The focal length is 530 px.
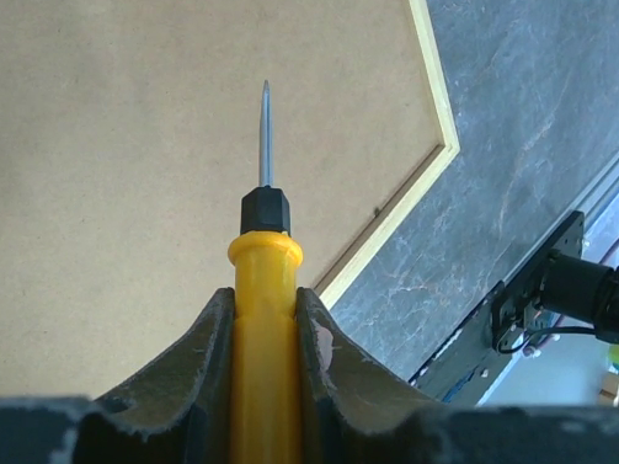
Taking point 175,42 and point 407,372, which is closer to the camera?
point 175,42

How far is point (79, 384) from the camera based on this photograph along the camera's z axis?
225 mm

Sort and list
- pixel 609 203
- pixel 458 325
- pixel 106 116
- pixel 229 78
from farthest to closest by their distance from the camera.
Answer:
pixel 609 203, pixel 458 325, pixel 229 78, pixel 106 116

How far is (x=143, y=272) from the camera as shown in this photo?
234mm

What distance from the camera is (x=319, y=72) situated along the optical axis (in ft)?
0.930

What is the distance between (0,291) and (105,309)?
45 millimetres

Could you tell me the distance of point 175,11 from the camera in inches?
8.49

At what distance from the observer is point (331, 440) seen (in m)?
0.061

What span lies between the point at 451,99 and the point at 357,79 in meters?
0.116

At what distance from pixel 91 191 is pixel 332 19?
0.514ft

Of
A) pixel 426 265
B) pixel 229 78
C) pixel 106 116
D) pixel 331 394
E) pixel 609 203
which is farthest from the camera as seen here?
pixel 609 203

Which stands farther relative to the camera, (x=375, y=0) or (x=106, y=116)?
(x=375, y=0)

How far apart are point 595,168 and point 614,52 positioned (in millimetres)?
131

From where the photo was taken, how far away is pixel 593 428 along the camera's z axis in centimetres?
3.4

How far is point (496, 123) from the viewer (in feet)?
1.485

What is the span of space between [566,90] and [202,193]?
44.2cm

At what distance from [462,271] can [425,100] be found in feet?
0.570

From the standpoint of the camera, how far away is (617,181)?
72.8cm

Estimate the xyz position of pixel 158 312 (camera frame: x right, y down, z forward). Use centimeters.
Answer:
(-7.1, 3.8, 24.5)

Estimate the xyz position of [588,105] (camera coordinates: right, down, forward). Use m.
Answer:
(0.300, -0.137, 0.592)

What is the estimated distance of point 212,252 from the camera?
0.855 ft

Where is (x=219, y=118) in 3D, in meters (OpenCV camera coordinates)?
(-0.042, -0.052, 0.244)

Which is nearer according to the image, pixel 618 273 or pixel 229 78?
pixel 229 78
